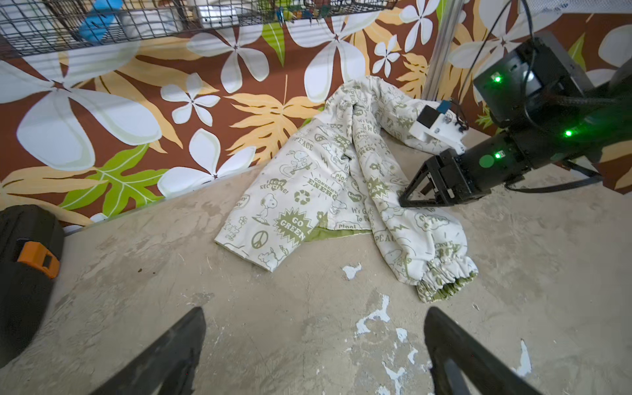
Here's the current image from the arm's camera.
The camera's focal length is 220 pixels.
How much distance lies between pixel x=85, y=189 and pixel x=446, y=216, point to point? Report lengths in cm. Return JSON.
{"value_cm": 64.0}

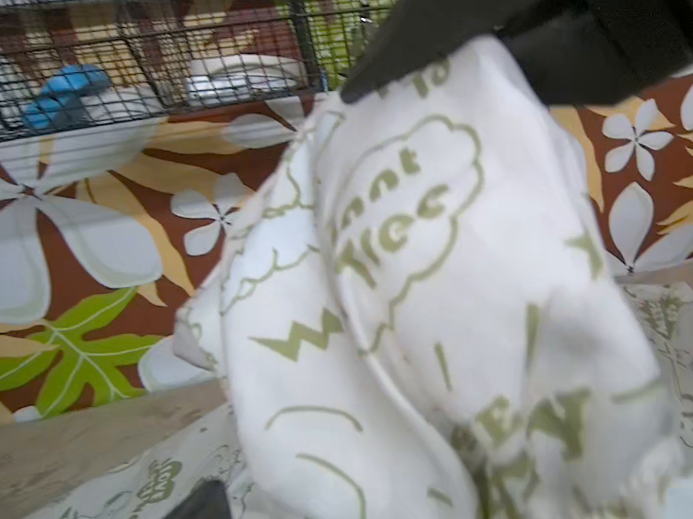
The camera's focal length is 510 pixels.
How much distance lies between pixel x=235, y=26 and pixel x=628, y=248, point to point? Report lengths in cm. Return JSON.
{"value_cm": 53.2}

